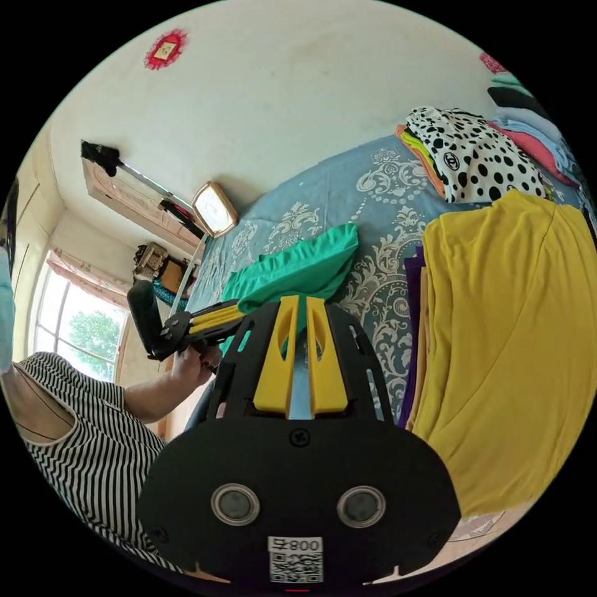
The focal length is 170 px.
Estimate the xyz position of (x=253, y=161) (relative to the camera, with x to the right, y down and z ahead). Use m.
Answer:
(-0.273, -0.823, 0.791)

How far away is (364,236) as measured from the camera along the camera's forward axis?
1.336 ft

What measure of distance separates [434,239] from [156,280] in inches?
120.65

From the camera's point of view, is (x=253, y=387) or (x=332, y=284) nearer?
(x=253, y=387)

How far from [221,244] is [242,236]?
33.2cm

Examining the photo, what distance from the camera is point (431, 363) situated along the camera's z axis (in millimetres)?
167

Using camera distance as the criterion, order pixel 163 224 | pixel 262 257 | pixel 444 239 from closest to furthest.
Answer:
pixel 444 239
pixel 262 257
pixel 163 224

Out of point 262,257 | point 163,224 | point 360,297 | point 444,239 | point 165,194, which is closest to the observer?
point 444,239

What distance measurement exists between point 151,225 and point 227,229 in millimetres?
1621

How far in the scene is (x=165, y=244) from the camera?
200.7cm

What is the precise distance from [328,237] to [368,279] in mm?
179

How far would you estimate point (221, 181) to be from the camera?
0.955 meters

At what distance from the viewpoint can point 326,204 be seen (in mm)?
566

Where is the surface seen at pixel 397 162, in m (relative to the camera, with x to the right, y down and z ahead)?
(0.328, -0.479, 0.422)

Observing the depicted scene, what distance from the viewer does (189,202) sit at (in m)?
1.188

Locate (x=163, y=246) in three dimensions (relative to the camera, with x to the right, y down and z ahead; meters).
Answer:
(-2.059, -0.862, 2.067)

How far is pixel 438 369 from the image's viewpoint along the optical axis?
0.480 feet

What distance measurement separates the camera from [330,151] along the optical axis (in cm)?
65.5

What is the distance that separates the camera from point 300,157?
723 mm

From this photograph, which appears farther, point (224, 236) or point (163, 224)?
point (163, 224)

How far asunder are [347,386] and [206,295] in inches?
44.77

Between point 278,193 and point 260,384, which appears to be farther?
point 278,193

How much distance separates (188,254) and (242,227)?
1.769 m
